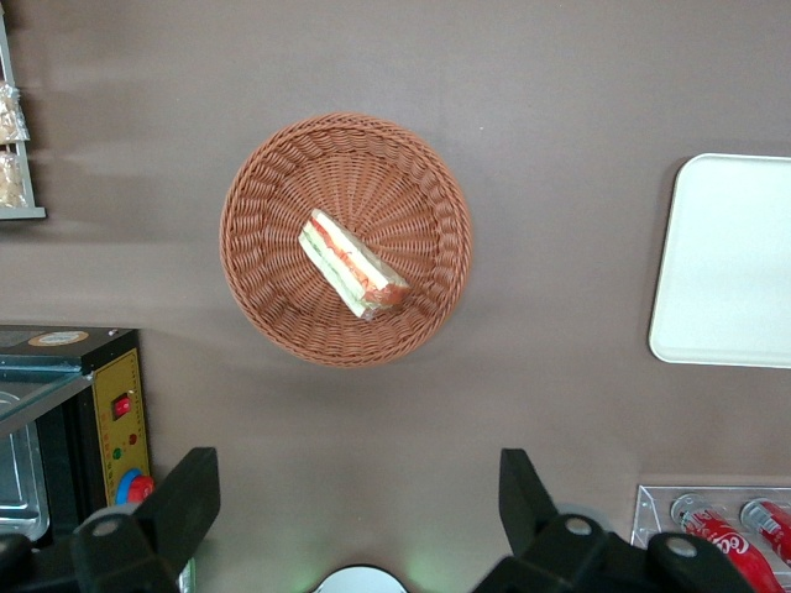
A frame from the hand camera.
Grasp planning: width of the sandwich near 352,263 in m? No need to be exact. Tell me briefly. Probably around 0.06 meters.
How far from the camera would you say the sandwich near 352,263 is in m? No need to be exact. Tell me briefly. About 0.52 meters from the camera.
